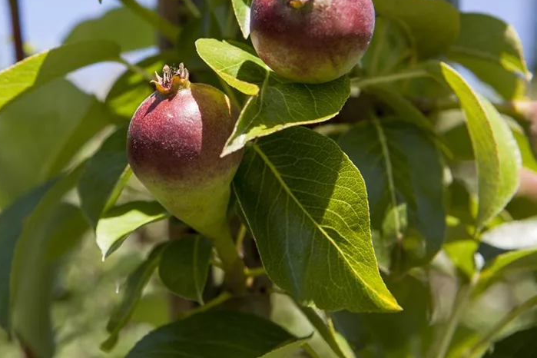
Question: depth from camera for the fruit stem @ (x=230, y=260)
Use cm.
Answer: Approx. 32.2 centimeters.

Question: In the real world, how wide is the green leaf @ (x=312, y=221), in cm?
Answer: Approx. 3.0 centimeters.

Question: How much jaw opening does the fruit stem @ (x=230, y=260) require, in cm?
Answer: Approx. 0.6 centimeters.

Question: How wide is the small green fruit @ (x=185, y=150) from the gripper's point of view, in cm?
Answer: Approx. 2.7 centimeters.

Question: Sanity check: how long is the small green fruit @ (x=185, y=150) really, in cm?
Answer: Approx. 4.2 centimeters.

Question: What's the length of the vector from the green leaf @ (x=312, y=221) to the fruit stem @ (x=230, y=260), in cm?
Answer: Approx. 5.8 centimeters.

